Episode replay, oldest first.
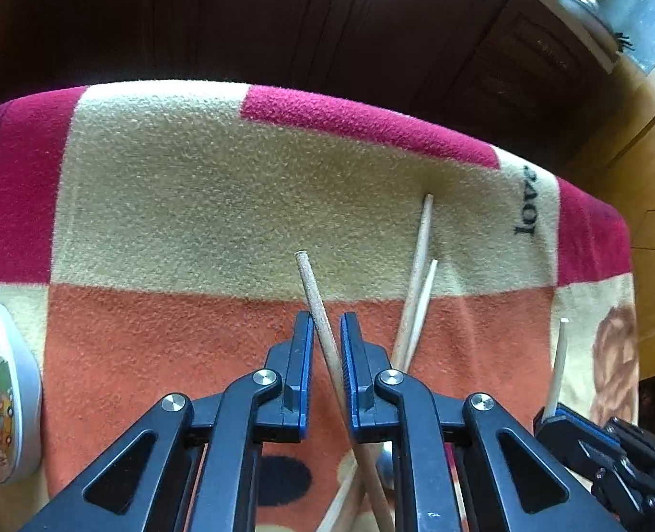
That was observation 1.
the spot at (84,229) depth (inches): 4.2
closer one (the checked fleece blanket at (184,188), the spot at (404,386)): spot at (404,386)
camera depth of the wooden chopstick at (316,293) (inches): 4.7
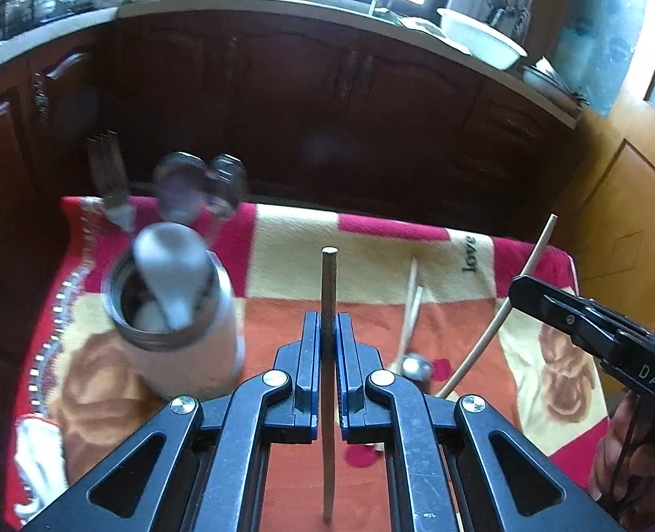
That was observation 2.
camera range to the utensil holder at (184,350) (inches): 6.2
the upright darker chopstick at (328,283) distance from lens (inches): 4.1
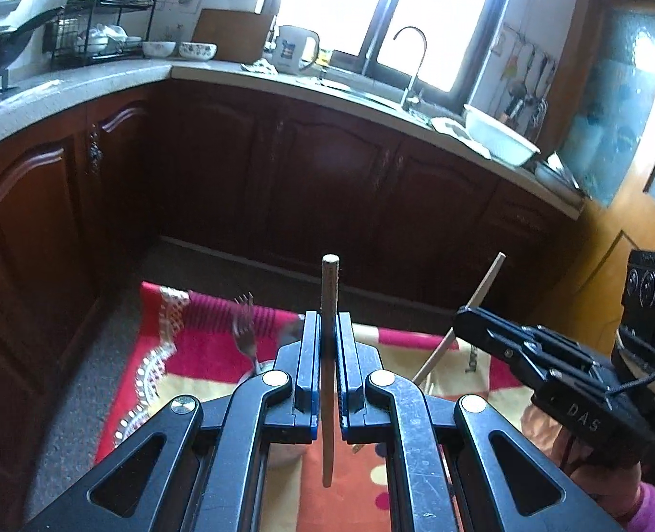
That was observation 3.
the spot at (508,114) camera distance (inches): 43.2
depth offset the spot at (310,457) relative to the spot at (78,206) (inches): -8.6
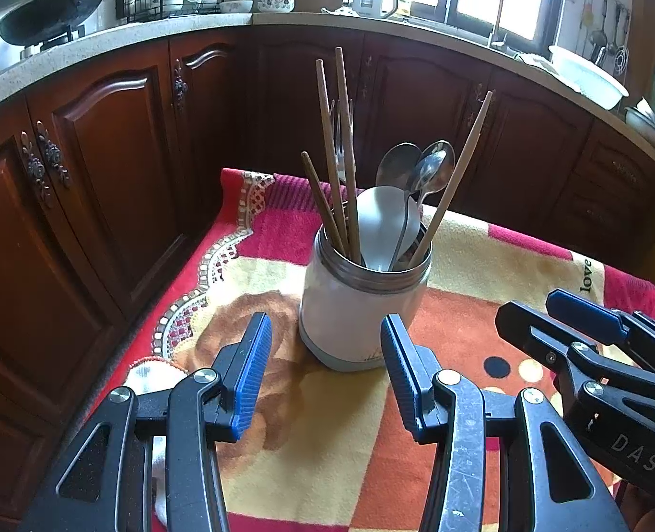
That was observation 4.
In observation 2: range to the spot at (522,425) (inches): 10.6
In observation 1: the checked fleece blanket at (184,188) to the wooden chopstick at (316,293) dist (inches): 3.0
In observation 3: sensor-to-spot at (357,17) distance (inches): 42.0
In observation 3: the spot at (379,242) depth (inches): 44.0
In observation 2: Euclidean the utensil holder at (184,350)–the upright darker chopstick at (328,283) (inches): 4.4
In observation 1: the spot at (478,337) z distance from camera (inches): 6.4
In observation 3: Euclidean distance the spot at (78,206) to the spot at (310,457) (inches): 29.8
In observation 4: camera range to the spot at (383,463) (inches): 8.0
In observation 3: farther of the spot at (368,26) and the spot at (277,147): spot at (368,26)
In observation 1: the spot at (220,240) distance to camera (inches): 5.1
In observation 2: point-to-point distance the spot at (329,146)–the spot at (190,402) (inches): 38.6
